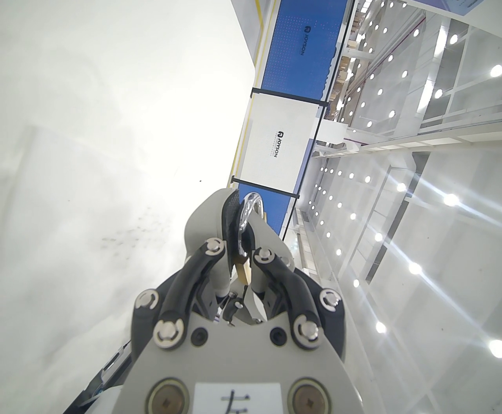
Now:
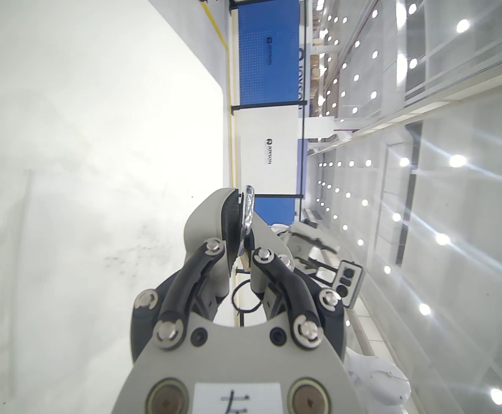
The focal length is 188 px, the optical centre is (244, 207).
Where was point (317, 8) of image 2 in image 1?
[362, 10]
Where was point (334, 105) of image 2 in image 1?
[351, 113]
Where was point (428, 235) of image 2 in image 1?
[402, 261]
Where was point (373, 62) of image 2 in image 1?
[400, 81]
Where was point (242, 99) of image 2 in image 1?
[264, 83]
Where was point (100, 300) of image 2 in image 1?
[88, 282]
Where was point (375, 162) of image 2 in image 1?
[373, 180]
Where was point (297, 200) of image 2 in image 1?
[292, 199]
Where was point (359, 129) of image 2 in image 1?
[368, 144]
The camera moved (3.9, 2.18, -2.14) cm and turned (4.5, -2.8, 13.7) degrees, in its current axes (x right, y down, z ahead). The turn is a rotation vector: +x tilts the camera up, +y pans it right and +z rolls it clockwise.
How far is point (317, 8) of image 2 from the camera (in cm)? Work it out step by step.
Same point in image 1: (362, 10)
Lens distortion: too large to triangulate
Estimated depth ≈ 743.1 cm
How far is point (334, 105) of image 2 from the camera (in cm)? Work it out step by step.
Same point in image 1: (351, 113)
Lens distortion: small
Without the rotation = (351, 113) rotated by (-4.5, 2.8, -13.7) degrees = (335, 106)
Shift in x = 335 - 334 = 1 px, too small to triangulate
Estimated depth ≈ 847.9 cm
